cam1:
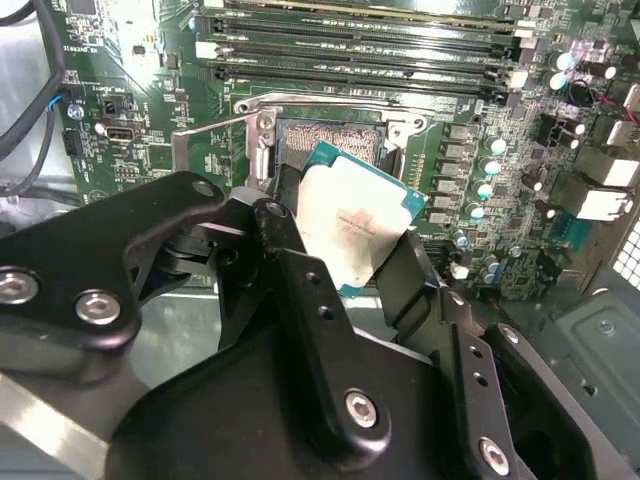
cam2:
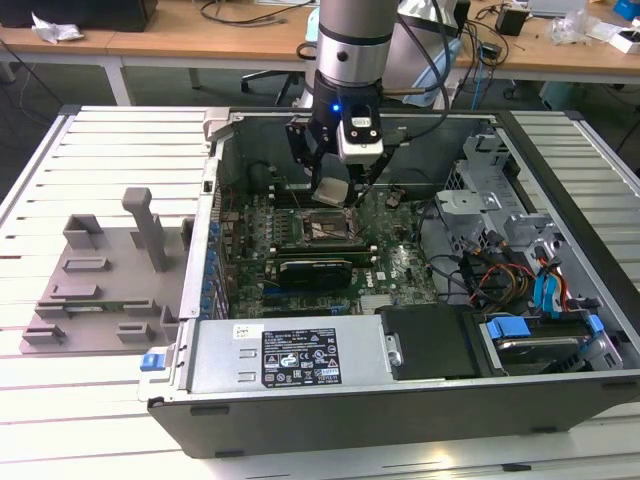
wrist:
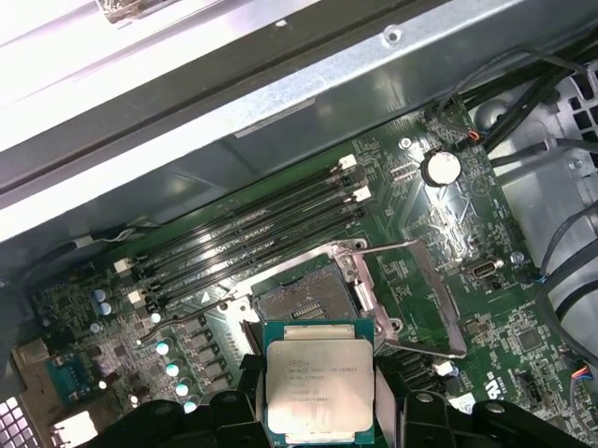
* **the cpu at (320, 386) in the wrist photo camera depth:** 145 mm.
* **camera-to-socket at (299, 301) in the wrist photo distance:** 235 mm.
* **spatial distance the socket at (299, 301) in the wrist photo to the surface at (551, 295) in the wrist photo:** 172 mm.
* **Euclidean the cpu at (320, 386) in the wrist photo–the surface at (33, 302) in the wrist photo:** 207 mm.
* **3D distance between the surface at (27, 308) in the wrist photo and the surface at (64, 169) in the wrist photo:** 162 mm.
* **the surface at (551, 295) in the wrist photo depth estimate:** 248 mm.
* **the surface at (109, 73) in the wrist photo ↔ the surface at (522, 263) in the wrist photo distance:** 306 mm.
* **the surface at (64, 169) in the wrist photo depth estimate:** 86 mm.
